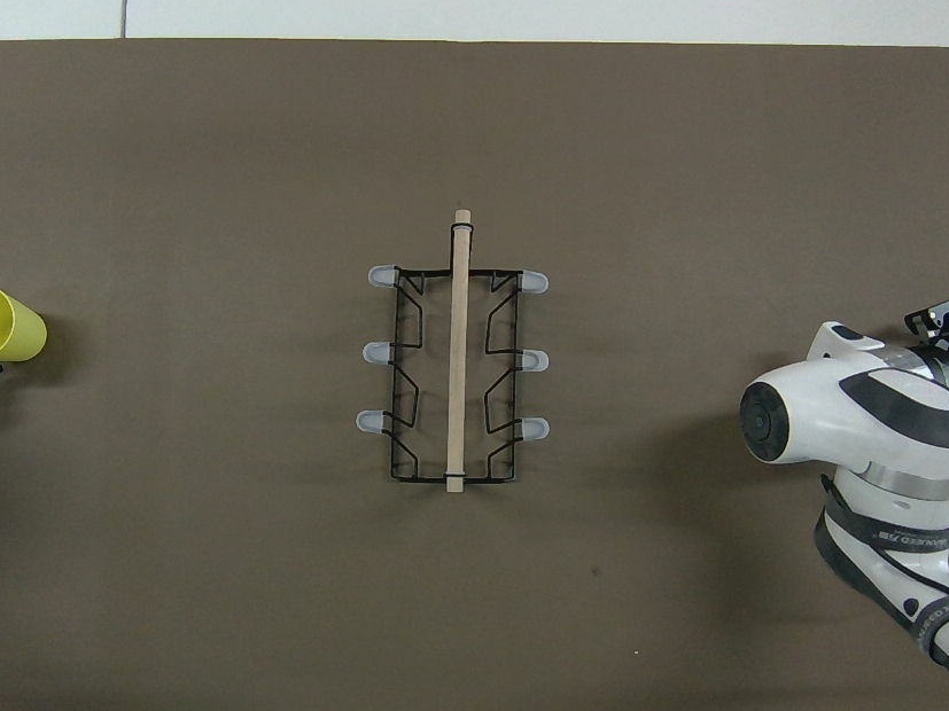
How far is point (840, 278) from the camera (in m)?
0.873
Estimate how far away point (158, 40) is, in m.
0.901
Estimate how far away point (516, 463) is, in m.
0.846
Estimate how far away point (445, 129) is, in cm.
88.7
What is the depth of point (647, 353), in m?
0.854
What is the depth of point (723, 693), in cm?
81.7
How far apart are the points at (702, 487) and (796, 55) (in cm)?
50.7
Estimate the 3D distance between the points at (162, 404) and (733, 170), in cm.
68.4
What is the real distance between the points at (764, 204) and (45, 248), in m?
0.805
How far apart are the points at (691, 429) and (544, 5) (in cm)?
51.4
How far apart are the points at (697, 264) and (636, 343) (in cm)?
11.5
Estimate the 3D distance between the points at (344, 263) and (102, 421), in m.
0.312
